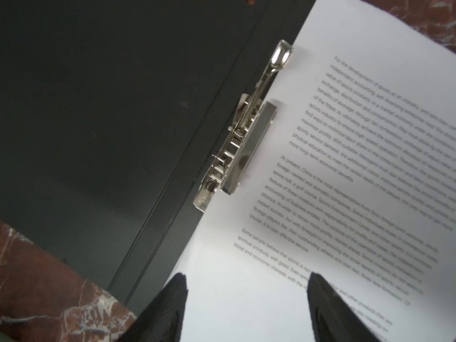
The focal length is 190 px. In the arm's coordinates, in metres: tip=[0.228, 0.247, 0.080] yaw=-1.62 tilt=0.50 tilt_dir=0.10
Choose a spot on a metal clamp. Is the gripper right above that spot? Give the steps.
Metal clamp: at (239, 141)
Going straight down, the gripper lands at: (250, 238)
Error right in the picture ≈ -0.009 m
Error up in the picture ≈ 0.077 m
Picture right, in the arm's axes = (cos(yaw), sin(yaw)) = (cos(-1.62), sin(-1.62)) = (-0.049, -0.999)
Picture up, in the arm's axes = (-sin(yaw), cos(yaw)) = (0.999, -0.049)
Move = error right × picture right + error up × picture up = -0.009 × (-0.049, -0.999) + 0.077 × (0.999, -0.049) = (0.077, 0.005) m
New position = tip + move = (0.228, 0.247) + (0.077, 0.005) = (0.305, 0.252) m
Distance to move = √(0.077² + 0.005²) = 0.077 m
Lined up (within 0.02 m)? 0.077 ≥ 0.02, so no
